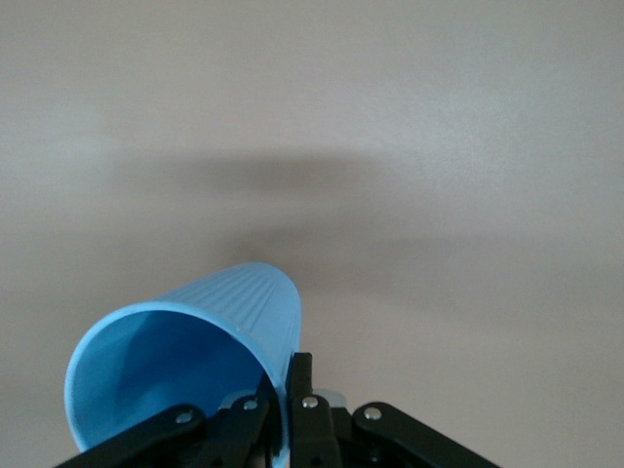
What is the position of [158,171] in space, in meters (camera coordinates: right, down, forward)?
(-0.136, -0.056, 0.328)

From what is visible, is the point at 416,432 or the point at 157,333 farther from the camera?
the point at 157,333

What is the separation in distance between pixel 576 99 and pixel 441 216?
0.130 m

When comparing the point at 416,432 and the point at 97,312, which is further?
the point at 97,312

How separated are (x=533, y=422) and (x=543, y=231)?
0.177 meters

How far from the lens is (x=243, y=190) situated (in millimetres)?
323

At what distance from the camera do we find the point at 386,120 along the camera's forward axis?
0.979 ft

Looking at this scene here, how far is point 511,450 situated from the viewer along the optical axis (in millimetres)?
347

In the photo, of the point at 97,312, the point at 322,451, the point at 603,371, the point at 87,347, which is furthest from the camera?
the point at 97,312

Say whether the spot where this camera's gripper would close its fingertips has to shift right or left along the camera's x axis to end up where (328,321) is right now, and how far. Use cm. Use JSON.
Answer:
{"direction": "right", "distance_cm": 2.3}

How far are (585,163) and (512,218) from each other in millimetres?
67

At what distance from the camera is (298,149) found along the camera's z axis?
0.311 metres

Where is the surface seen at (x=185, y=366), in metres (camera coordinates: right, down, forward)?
(-0.061, 0.062, 0.179)

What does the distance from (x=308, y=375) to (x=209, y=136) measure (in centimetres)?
24.0

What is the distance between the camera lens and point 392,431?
100 mm

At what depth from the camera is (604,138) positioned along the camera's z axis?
11.15 inches

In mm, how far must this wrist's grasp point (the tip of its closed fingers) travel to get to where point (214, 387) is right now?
45

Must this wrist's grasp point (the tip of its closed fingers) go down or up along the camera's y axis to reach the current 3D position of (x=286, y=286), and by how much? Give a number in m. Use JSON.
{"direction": "up", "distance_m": 0.023}

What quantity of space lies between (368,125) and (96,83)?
0.763ft

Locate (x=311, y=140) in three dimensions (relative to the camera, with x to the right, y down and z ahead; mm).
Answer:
(-2, -77, 308)

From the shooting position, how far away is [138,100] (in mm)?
317

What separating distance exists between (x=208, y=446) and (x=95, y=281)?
32.4 cm

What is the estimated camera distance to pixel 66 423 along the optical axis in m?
0.399

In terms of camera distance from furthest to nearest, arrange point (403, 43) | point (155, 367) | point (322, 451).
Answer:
point (403, 43) > point (155, 367) > point (322, 451)

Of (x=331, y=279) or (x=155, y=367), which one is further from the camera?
(x=331, y=279)

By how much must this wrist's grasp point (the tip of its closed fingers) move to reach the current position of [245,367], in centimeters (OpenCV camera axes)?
(-2.7, 1.2, 4.1)

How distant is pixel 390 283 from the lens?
326 mm
